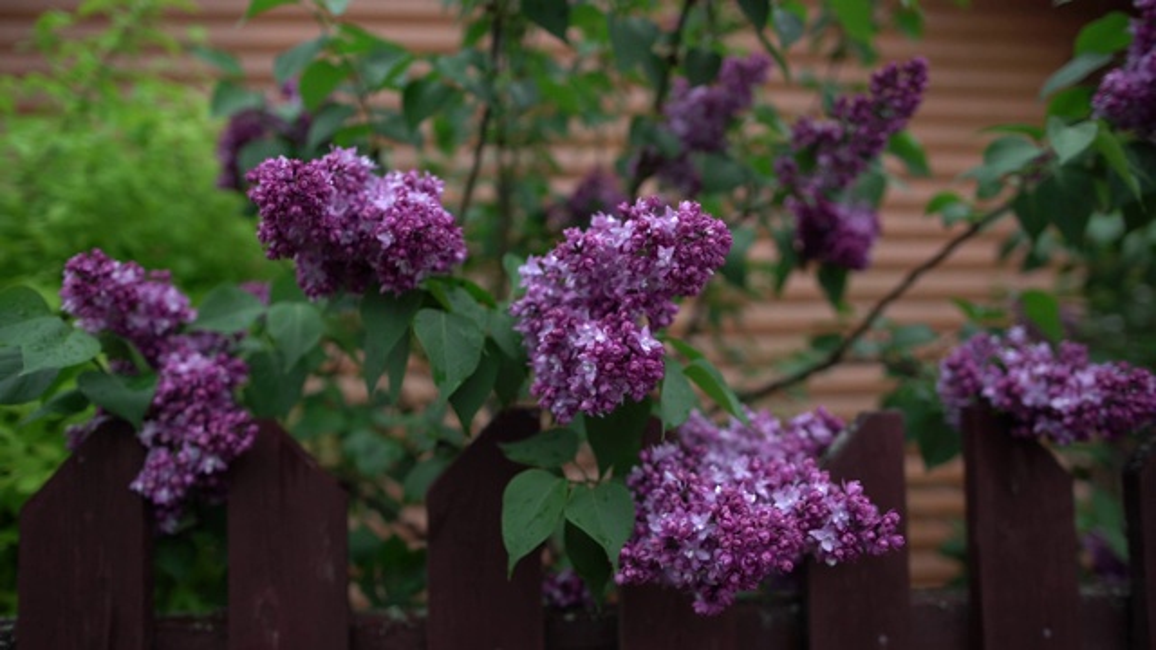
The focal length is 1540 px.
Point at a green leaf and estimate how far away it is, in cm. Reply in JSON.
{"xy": [531, 511], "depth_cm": 92.8}
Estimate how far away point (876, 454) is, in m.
1.07
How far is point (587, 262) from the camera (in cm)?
90.2
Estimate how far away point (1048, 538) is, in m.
1.10
